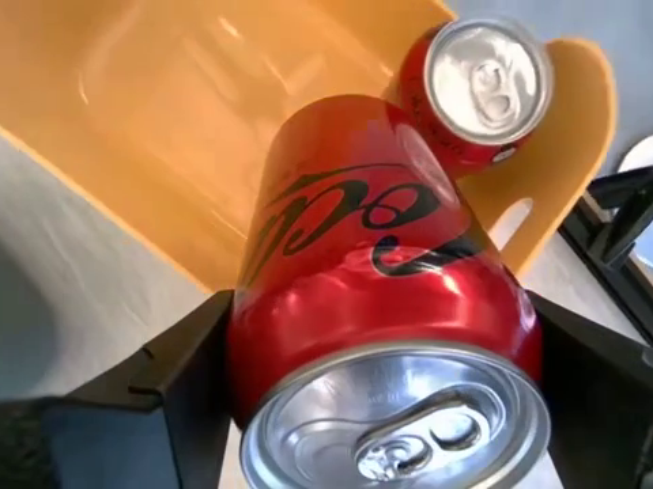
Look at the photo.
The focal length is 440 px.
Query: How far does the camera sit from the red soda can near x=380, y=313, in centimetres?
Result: Close to 7.1 cm.
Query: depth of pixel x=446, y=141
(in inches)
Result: Estimated at 7.1 in.
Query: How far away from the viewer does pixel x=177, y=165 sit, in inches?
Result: Approximately 11.2 in.
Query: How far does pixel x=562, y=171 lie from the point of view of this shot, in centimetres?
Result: Estimated at 19.6 cm.
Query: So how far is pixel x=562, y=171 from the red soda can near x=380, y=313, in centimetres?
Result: roughly 16.5 cm
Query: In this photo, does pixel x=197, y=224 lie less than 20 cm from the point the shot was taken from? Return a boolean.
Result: false
